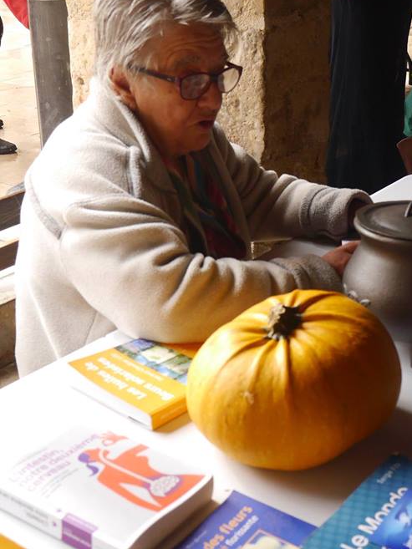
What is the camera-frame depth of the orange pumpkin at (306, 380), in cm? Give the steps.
Opposite edges: (186, 380), (402, 380)
Physical span across the line of sight ≈ 23.4 cm
Span in pixels = 402 - 186 = 216 px
Focal length ≈ 830 px
Distance from the camera = focal length · physical span / span in pixels = 830 · 23.4 / 216 = 89.9 cm
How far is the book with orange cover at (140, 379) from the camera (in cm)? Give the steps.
Opposite edges: (67, 367), (189, 367)
Physical span across the line of sight ≈ 15.6 cm
Span in pixels = 189 - 67 = 122 px
Distance from the camera = focal length · physical span / span in pixels = 830 · 15.6 / 122 = 106.1 cm
